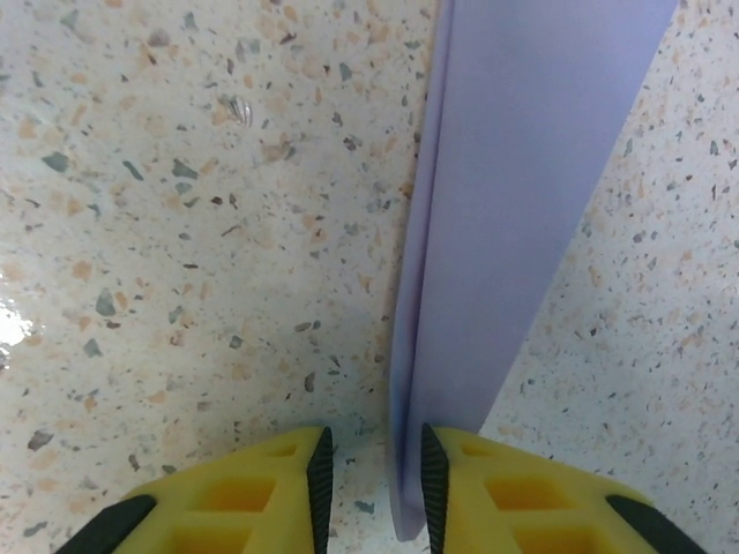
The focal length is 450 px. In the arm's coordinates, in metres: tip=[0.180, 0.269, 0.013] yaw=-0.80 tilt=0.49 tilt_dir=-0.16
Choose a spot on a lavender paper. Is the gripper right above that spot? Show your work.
Lavender paper: at (537, 77)
Where the gripper would land: (368, 437)
Offset right in the image ≈ 0.038 m
Offset up in the image ≈ 0.075 m
Image right, in the arm's axes = (cos(yaw), sin(yaw)) = (cos(-0.80), sin(-0.80)) = (0.697, -0.717)
Image up, in the arm's axes = (-sin(yaw), cos(yaw)) = (0.717, 0.697)
Move = offset right × image right + offset up × image up = 0.038 × (0.697, -0.717) + 0.075 × (0.717, 0.697) = (0.080, 0.025) m
New position = tip + move = (0.180, 0.269) + (0.080, 0.025) = (0.260, 0.294) m
Distance to move = √(0.080² + 0.025²) = 0.084 m
Lined up (within 0.02 m)? 0.084 ≥ 0.02, so no
